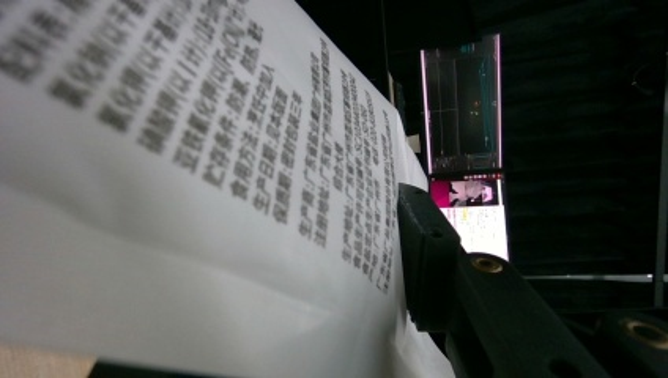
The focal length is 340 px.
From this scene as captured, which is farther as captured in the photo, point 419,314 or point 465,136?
point 465,136

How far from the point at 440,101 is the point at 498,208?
131.8 centimetres

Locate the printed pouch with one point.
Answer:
(196, 181)

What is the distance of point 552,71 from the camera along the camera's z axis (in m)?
3.44

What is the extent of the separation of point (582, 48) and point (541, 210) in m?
1.65

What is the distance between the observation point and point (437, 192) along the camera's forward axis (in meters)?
3.85

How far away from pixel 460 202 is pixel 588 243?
4.447ft

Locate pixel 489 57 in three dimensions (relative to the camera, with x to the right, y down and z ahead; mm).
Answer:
(1609, -1356, 3519)

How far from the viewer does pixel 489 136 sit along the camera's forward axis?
12.016 feet

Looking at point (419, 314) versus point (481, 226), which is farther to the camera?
point (481, 226)

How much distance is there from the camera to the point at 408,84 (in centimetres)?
380.7

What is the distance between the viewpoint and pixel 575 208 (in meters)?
3.56

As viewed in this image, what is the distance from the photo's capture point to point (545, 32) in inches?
132.29

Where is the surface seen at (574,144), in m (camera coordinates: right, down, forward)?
(2.467, -0.456, 3.482)

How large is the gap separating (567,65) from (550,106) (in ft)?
1.35

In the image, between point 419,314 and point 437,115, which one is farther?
point 437,115

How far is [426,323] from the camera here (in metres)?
0.08

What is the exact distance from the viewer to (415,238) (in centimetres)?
8.0
